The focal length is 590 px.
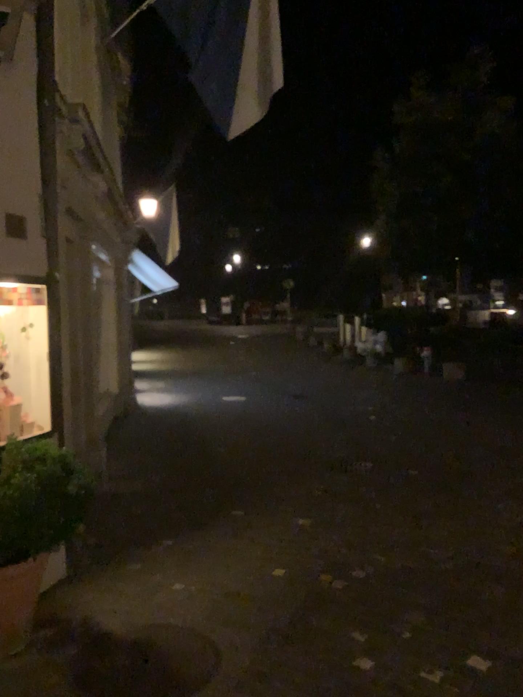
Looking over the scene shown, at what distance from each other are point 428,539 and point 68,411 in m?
2.81

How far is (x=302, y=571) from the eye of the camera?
376cm

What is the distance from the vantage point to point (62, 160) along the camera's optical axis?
13.4ft

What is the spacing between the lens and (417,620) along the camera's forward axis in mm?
3107

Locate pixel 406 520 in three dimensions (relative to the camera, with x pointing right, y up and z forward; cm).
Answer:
(116, -143, 468)

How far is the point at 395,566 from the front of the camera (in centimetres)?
381

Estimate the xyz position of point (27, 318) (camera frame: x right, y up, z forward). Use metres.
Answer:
(-1.44, 0.14, 3.61)

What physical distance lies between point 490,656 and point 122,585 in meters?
2.10

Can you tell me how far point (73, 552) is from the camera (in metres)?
4.00

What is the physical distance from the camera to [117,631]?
10.0ft

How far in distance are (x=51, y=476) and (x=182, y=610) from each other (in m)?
1.14

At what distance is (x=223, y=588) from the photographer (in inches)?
139

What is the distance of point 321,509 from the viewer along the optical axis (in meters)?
4.95

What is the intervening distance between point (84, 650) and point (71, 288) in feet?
8.09

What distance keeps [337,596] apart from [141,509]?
216 centimetres

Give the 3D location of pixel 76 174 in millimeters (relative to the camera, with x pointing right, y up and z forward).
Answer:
(-1403, 1271, 4473)

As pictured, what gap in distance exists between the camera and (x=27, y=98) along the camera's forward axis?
11.2ft
